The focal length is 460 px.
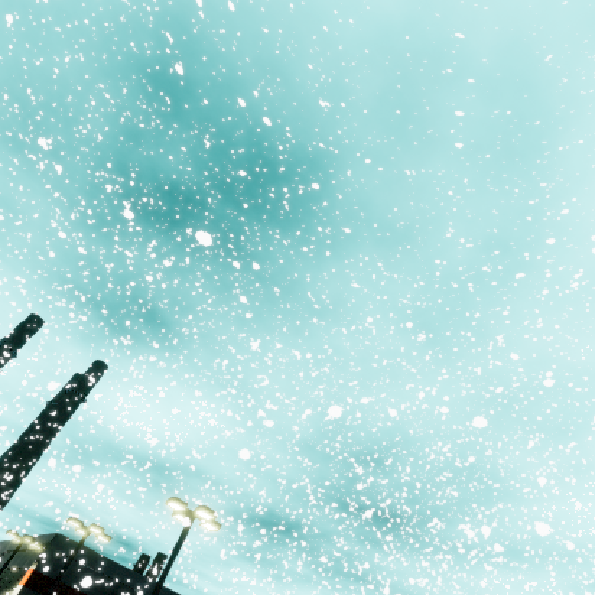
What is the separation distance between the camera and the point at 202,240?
3504 mm

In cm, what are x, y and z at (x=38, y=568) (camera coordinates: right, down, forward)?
(-1727, 1864, 3353)

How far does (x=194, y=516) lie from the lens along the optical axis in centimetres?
1917

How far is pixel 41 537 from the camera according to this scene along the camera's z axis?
3675 cm

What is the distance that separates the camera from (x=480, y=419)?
5.63m

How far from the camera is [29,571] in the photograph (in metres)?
33.6

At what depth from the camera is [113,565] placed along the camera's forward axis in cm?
3626

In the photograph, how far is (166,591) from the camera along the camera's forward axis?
37.8 metres

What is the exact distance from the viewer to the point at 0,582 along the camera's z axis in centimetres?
3745

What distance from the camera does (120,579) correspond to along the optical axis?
1425 inches
